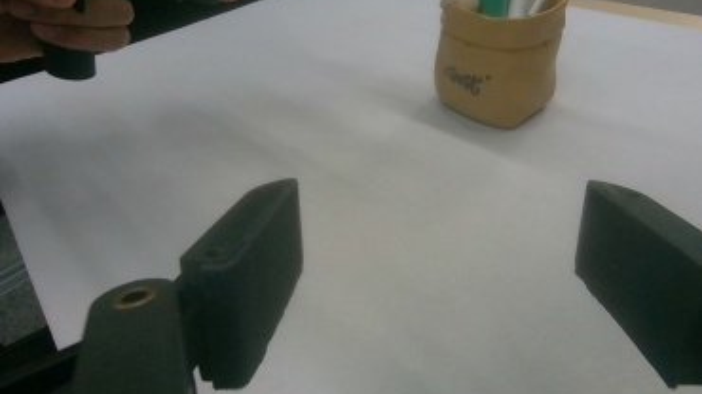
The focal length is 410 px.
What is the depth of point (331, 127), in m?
0.303
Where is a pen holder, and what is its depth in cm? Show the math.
Location: (498, 52)
Opposite edges: (439, 45), (554, 63)
Size in pixels = √((554 - 439)² + (63 - 45)²) = 116 px
Real size ≈ 7.5 cm
Distance = focal length × real size / size in pixels = 410 × 7.5 / 116 = 26.5 cm
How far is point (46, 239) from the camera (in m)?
0.235
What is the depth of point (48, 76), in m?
0.403
